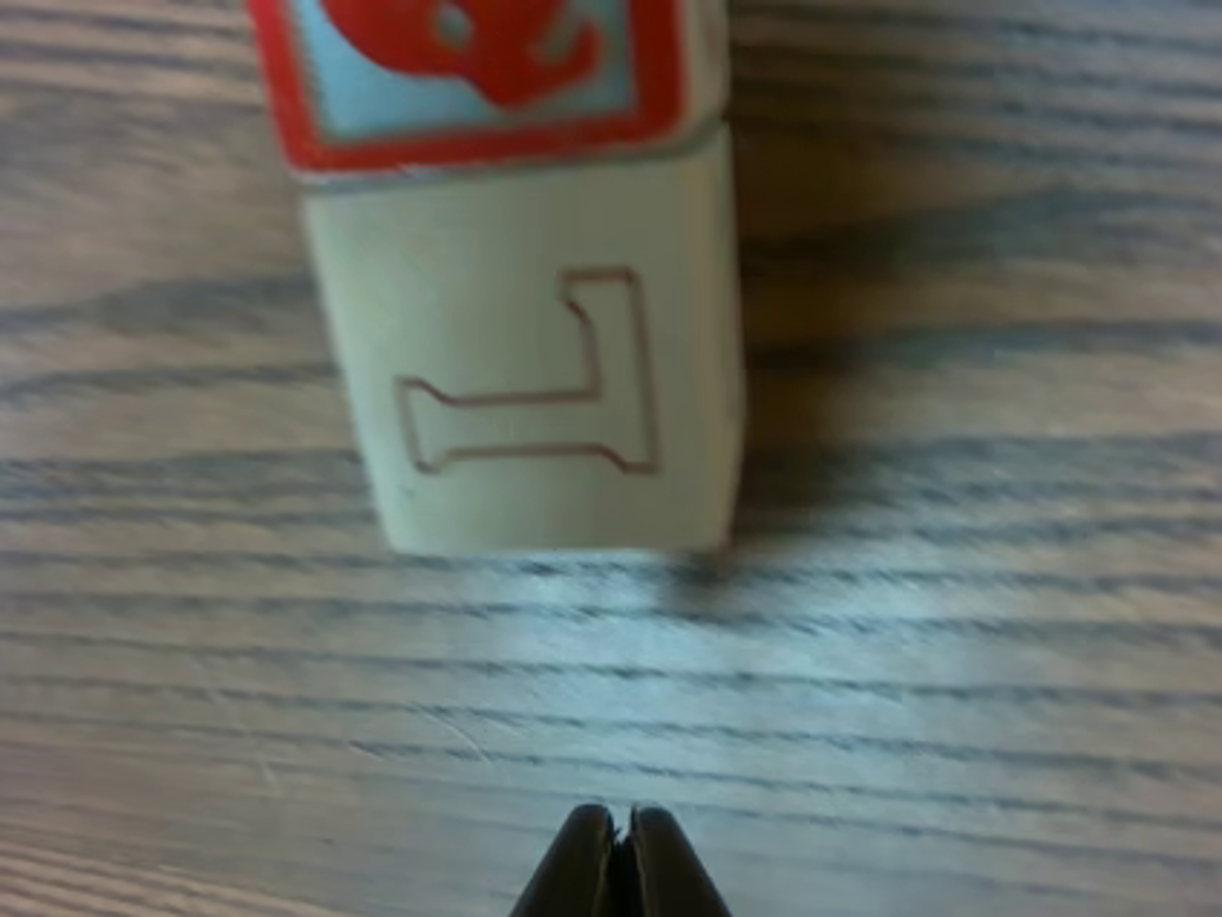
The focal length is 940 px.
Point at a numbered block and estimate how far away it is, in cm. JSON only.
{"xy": [531, 292], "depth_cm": 6.9}
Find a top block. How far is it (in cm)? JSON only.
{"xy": [425, 85], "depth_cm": 6.3}
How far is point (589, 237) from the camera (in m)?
0.067
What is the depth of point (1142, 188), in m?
0.085
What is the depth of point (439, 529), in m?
0.081
